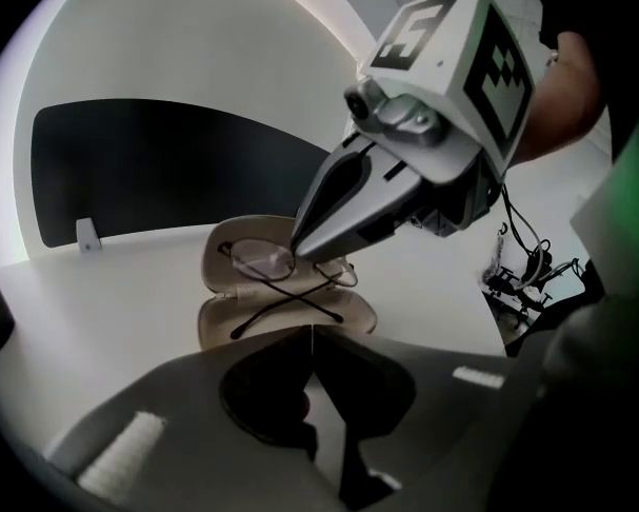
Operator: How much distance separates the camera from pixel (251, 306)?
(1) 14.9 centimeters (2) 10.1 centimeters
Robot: (1)
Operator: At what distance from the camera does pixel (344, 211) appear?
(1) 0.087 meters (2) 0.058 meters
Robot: (1)
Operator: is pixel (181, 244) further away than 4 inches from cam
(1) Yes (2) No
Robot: (1)
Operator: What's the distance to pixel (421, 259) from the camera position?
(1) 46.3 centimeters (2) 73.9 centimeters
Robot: (1)
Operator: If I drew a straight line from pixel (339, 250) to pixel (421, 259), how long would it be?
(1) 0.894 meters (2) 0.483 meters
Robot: (2)
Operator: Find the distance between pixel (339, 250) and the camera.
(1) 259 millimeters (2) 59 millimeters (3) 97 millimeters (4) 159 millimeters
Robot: (3)
